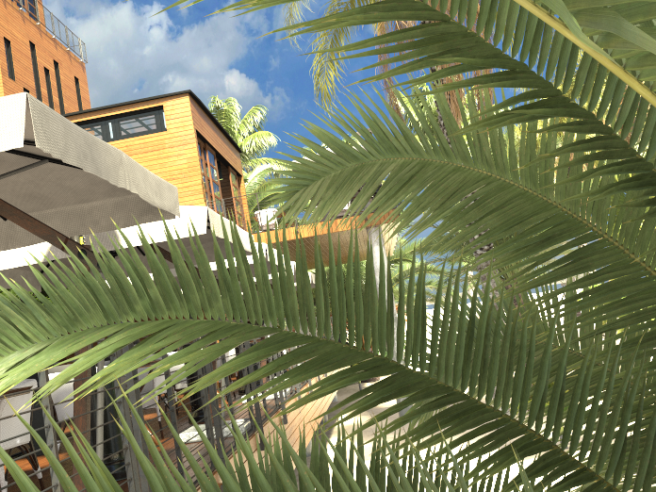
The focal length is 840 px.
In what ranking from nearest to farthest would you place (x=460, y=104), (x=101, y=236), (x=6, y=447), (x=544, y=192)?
(x=544, y=192) < (x=460, y=104) < (x=6, y=447) < (x=101, y=236)

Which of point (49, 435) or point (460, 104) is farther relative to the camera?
point (49, 435)

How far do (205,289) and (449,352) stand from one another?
1.87ft

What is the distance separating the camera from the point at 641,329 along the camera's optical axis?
1984mm

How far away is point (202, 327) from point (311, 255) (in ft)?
79.6

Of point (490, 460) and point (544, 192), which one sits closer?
point (490, 460)

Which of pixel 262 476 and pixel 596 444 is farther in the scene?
pixel 596 444

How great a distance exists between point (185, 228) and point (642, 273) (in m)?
4.75

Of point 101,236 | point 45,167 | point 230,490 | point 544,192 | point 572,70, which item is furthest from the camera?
point 101,236

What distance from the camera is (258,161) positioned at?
4651 cm

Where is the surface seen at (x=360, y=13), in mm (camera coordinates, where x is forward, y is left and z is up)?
(1310, -50, 363)

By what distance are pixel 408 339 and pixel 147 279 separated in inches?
25.1

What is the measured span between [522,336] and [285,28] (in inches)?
34.9

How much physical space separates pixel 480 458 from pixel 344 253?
24943 mm

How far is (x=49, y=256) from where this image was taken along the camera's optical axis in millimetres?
6483

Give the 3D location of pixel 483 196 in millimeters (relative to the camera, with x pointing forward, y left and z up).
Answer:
(2423, -440, 142)

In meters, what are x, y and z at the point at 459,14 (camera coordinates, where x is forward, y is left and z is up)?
(1.45, -0.23, 0.40)

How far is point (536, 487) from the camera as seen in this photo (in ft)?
4.82

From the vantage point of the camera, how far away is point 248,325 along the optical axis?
6.01ft

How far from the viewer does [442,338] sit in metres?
1.77

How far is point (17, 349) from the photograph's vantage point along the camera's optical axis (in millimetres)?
2022

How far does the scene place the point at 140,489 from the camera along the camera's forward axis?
387 centimetres

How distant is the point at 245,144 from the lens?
4405 cm
